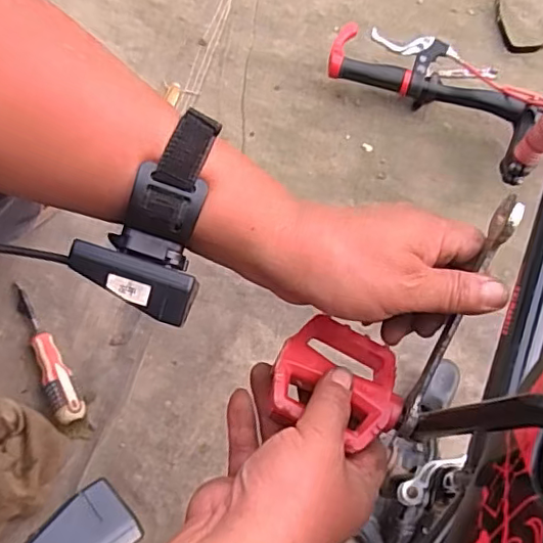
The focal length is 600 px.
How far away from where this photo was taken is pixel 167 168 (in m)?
0.30

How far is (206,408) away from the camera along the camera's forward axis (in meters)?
0.71

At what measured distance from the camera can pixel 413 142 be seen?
839 millimetres

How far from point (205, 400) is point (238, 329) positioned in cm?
9.5

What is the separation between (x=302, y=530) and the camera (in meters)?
0.27

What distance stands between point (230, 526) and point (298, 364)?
0.370 feet

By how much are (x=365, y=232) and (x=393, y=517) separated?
444 mm

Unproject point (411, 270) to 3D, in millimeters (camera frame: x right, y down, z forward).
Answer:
(74, -1, 318)

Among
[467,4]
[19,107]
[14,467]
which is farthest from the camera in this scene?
[467,4]

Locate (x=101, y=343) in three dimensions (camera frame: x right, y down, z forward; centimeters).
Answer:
(-20.8, 8.8, 74.1)

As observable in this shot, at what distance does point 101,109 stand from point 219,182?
66 mm

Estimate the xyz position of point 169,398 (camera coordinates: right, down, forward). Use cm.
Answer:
(-12.2, 15.1, 71.9)

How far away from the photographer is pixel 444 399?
0.70 meters

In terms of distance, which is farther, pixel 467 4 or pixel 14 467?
pixel 467 4

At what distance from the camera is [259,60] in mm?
878

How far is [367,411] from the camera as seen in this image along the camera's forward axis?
35.8 centimetres

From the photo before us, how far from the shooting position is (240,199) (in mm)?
310

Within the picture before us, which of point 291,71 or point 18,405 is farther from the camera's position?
point 291,71

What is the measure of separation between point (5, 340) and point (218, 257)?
49.4 centimetres

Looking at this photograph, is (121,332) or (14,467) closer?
(14,467)

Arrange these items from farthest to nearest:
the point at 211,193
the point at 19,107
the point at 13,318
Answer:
1. the point at 13,318
2. the point at 211,193
3. the point at 19,107

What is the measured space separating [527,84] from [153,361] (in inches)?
25.85

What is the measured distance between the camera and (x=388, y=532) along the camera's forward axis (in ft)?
2.12
